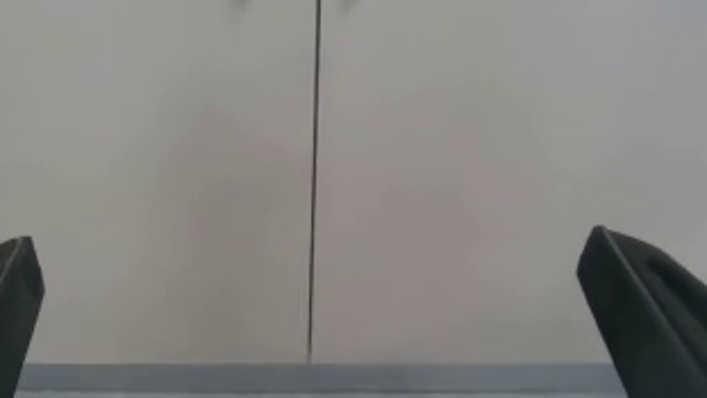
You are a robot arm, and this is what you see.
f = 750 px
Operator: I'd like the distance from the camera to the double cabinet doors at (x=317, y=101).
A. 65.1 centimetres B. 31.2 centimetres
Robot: A
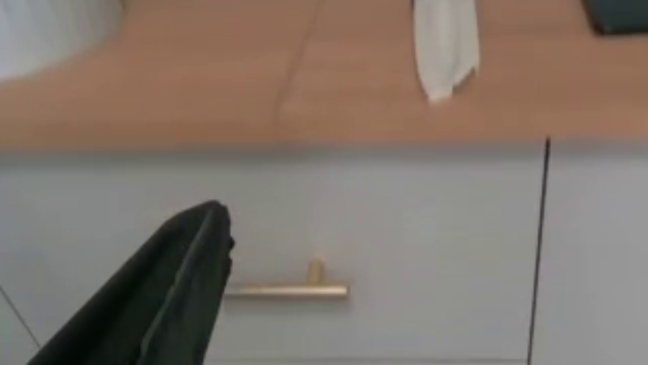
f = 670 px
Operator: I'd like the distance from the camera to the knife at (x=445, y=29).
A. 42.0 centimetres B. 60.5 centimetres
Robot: A
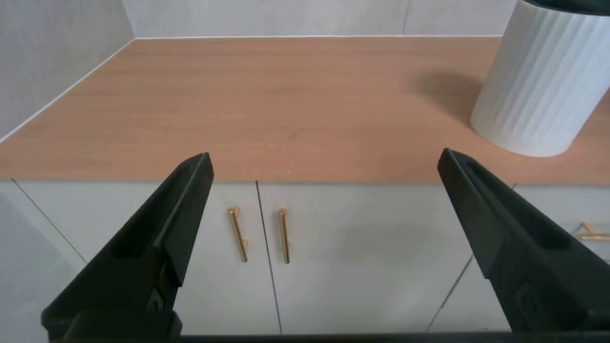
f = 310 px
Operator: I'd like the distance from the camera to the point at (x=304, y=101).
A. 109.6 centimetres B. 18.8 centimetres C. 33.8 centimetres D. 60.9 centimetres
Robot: D
